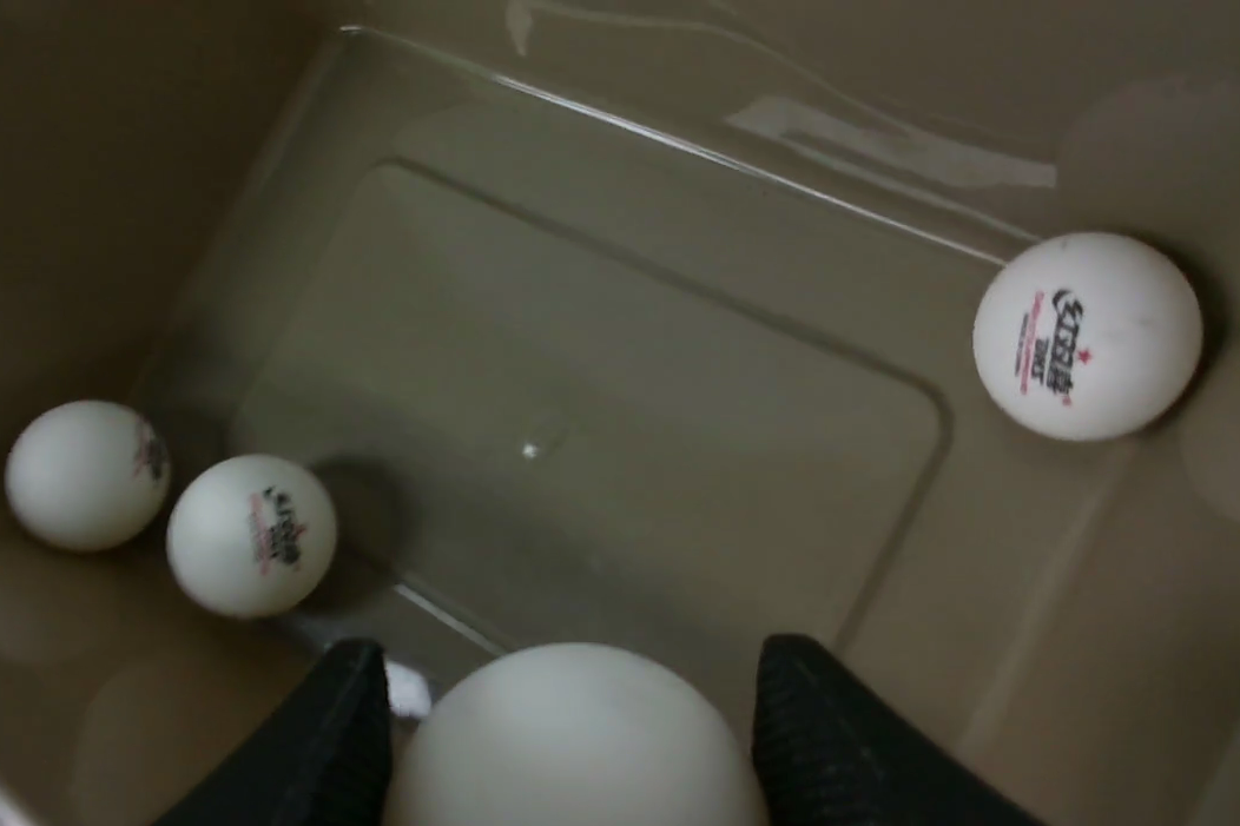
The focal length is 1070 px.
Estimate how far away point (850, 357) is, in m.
0.280
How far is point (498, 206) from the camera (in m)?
0.315
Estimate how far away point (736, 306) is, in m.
0.291
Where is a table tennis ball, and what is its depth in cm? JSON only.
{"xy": [1086, 325], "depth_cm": 22.2}
